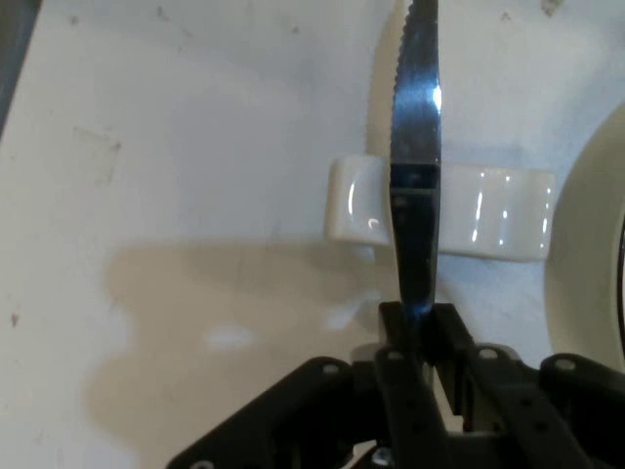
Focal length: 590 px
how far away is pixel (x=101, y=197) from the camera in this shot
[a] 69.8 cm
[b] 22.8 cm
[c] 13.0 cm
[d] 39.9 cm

b

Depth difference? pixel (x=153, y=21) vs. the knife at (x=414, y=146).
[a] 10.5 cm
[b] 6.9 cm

b

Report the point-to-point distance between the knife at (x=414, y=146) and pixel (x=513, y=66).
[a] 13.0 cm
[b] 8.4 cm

b

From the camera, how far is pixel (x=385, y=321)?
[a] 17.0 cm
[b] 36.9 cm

a

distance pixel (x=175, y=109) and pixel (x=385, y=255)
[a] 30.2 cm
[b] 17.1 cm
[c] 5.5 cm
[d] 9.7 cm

d

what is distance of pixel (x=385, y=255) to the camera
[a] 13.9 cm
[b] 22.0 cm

b

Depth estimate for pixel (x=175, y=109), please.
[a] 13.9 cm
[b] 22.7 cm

b

